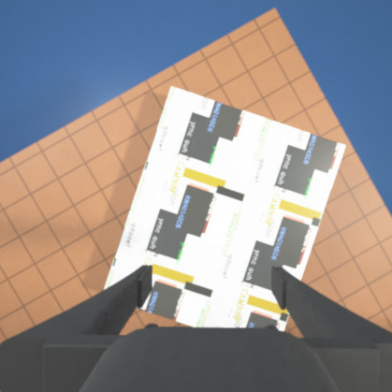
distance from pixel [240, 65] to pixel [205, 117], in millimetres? 86 mm or so.
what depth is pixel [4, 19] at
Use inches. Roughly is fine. Maybe 44 in.
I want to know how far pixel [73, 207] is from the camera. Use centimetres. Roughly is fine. Approximately 32 cm.
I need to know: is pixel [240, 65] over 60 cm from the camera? nope
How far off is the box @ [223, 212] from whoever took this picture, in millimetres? 272 mm, roughly.
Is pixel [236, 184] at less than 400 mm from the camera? yep
